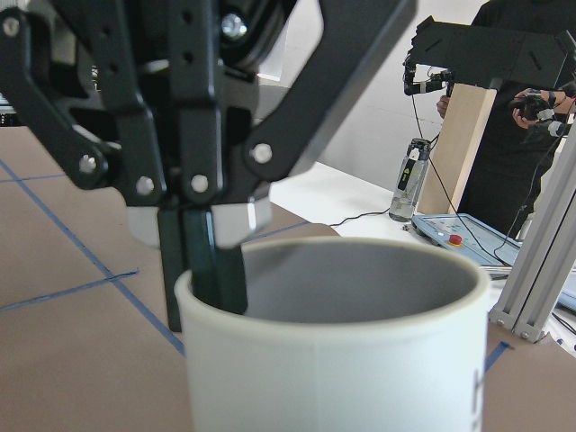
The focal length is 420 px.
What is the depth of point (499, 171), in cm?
146.3
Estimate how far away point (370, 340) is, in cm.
9.4
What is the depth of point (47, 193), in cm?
76.0
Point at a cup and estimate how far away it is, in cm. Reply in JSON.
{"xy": [358, 337], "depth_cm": 9.4}
